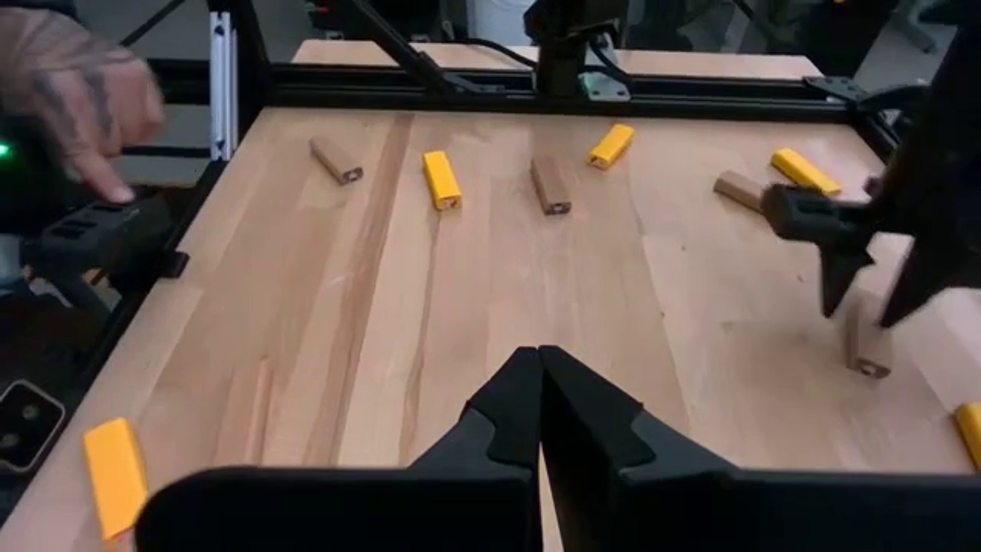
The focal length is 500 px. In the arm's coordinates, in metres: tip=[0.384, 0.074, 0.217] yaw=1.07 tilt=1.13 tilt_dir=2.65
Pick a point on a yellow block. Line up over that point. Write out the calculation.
Yellow block: pixel (117, 473)
Going straight down, the gripper lands: below the image
Offset right in the image: about -0.237 m
Offset up in the image: about 0.055 m
Image right, in the arm's axes = (cos(yaw), sin(yaw)) = (cos(1.07), sin(1.07)) = (0.480, 0.877)
Image up, in the arm's axes = (-sin(yaw), cos(yaw)) = (-0.877, 0.480)
Move = offset right * image right + offset up * image up = -0.237 * (0.480, 0.877) + 0.055 * (-0.877, 0.480) = (-0.162, -0.181) m
Goal = tip + move = (0.384, 0.074) + (-0.162, -0.181) = (0.222, -0.107) m
Distance to move = sqrt((-0.162)^2 + (-0.181)^2) = 0.243 m
Already lined up (within 0.02 m)? 0.243 >= 0.02, so no
